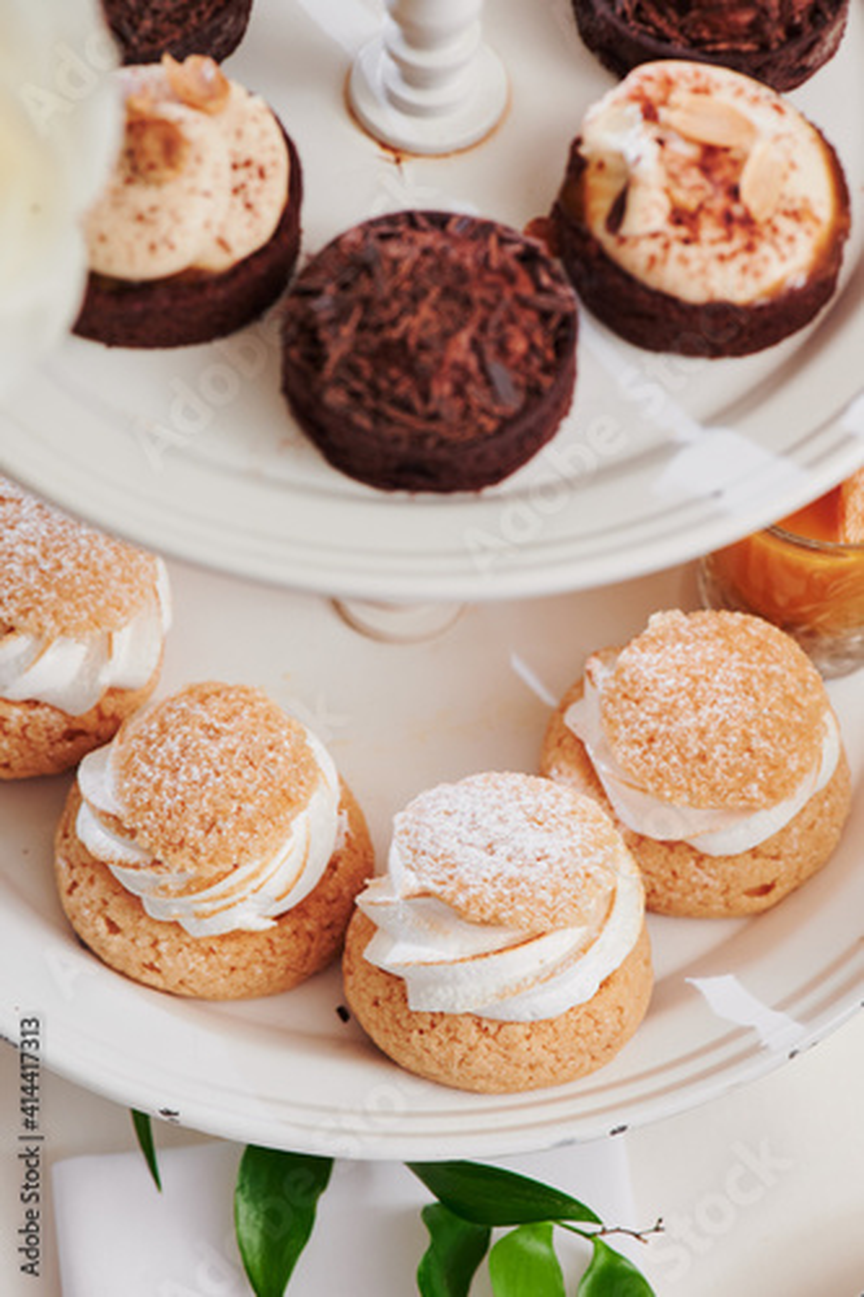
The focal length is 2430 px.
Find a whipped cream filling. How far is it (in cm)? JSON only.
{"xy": [496, 950], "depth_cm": 56.3}
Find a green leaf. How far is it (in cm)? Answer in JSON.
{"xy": [496, 1194], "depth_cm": 61.0}
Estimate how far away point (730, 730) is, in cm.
59.7
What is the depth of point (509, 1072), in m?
0.579
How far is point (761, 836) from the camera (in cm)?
60.1
